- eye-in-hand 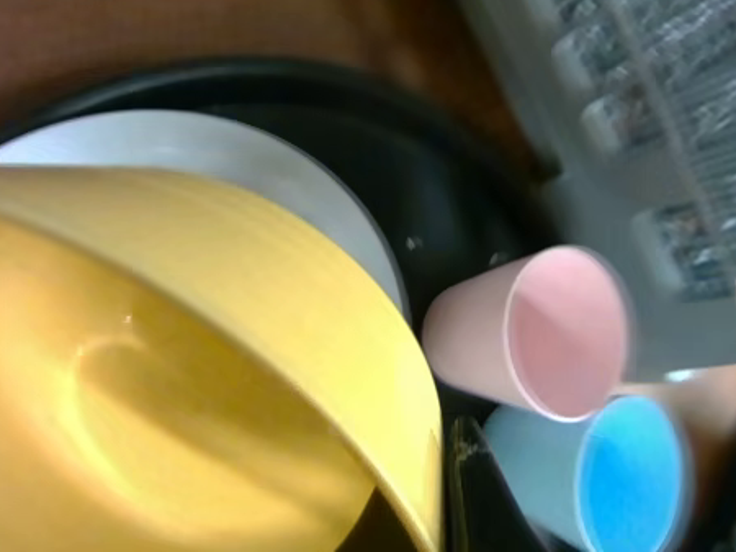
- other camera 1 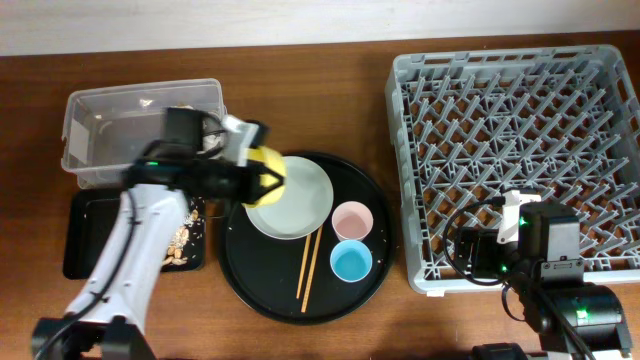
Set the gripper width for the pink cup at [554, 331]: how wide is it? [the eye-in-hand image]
9.9 centimeters
